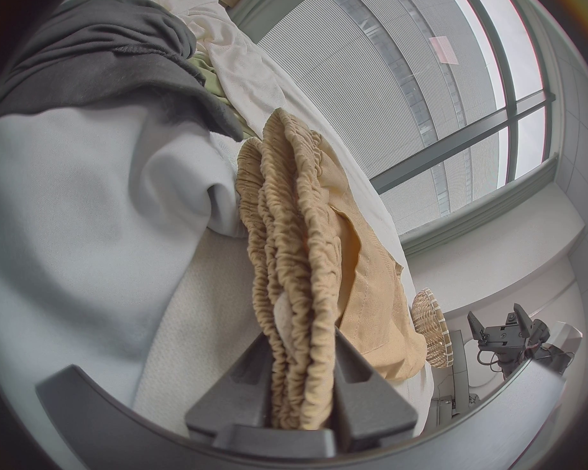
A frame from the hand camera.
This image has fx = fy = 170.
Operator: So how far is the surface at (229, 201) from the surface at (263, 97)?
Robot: 0.169m.
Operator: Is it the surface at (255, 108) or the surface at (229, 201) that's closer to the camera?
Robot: The surface at (229, 201).
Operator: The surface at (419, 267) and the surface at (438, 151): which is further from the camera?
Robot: The surface at (419, 267).
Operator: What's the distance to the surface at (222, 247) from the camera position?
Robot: 0.087m.
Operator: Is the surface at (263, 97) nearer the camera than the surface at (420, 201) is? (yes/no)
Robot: Yes.
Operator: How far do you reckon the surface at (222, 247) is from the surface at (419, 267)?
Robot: 2.191m.
